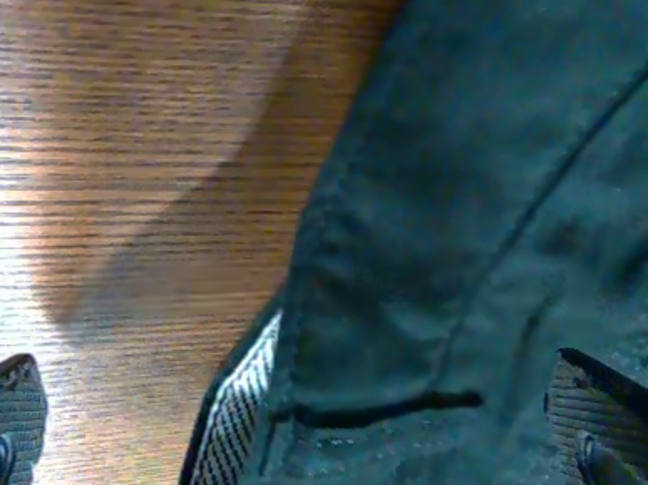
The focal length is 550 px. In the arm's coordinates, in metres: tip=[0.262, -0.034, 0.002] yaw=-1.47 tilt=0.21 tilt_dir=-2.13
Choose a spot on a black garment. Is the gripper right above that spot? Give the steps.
Black garment: at (571, 196)
Spot straight below the gripper: (282, 313)
Gap right in the picture ≈ 0.059 m
Gap up in the picture ≈ 0.020 m
Picture right, in the arm's axes = (cos(yaw), sin(yaw)) = (cos(-1.47), sin(-1.47)) = (0.101, -0.995)
Picture up, in the arm's axes = (-sin(yaw), cos(yaw)) = (0.995, 0.101)
Move = gap right × picture right + gap up × picture up = 0.059 × (0.101, -0.995) + 0.020 × (0.995, 0.101) = (0.026, -0.057) m
Goal = tip + move = (0.262, -0.034) + (0.026, -0.057) = (0.288, -0.091) m
Length of the move = √(0.026² + (-0.057)²) = 0.063 m
Lined up (within 0.02 m)? 0.063 ≥ 0.02, so no
